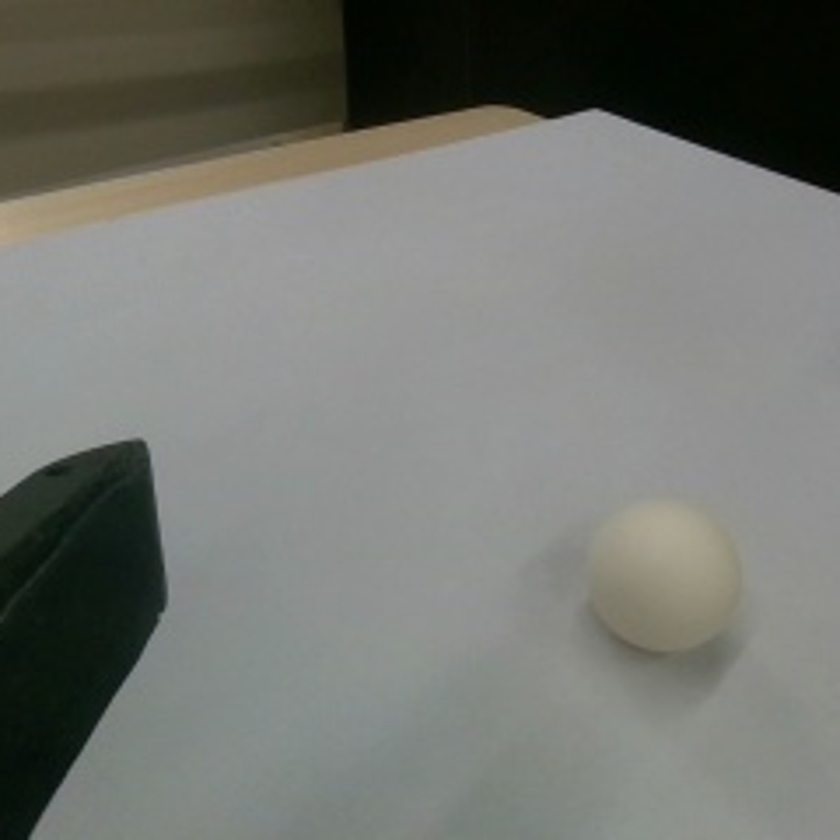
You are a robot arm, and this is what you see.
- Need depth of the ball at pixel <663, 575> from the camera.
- 18.2 centimetres
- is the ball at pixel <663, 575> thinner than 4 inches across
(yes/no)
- yes
